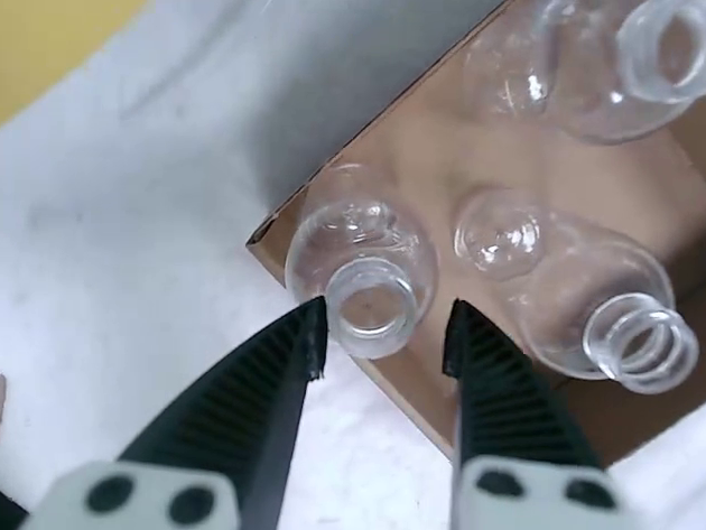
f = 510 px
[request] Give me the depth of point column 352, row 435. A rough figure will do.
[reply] 25 centimeters
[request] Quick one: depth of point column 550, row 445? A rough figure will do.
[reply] 9 centimeters
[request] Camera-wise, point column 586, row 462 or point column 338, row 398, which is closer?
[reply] point column 586, row 462
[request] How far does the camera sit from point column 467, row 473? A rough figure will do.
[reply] 8 centimeters
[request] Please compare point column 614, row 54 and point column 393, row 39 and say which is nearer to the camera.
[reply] point column 614, row 54
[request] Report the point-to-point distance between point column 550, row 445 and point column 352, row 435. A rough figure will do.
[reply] 17 centimeters
